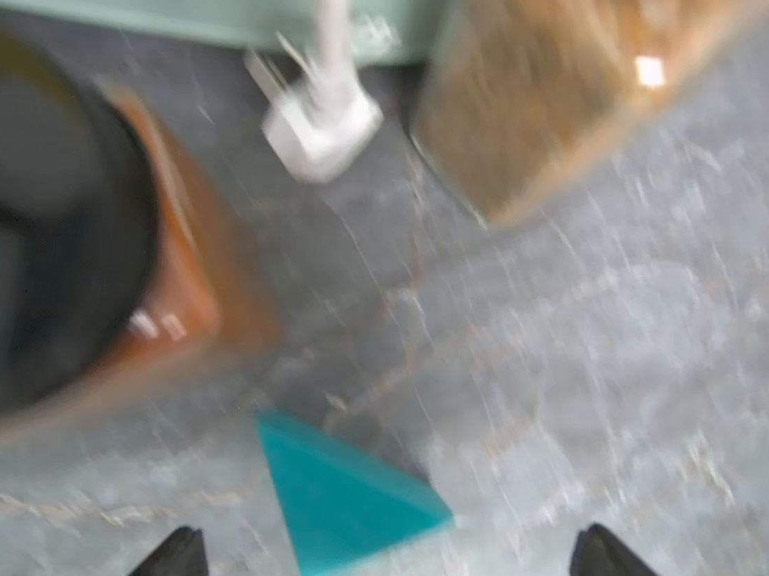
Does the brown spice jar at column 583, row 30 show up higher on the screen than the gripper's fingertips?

Yes.

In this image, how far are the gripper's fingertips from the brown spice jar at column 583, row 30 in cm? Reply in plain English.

Straight-line range from the fingertips to the brown spice jar at column 583, row 30: 9.7 centimeters.

